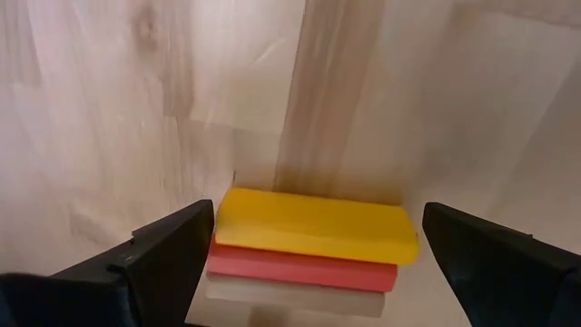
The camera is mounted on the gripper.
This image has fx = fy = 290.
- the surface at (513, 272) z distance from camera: 0.067 meters
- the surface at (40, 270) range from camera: 0.160 meters
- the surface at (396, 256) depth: 0.109 meters
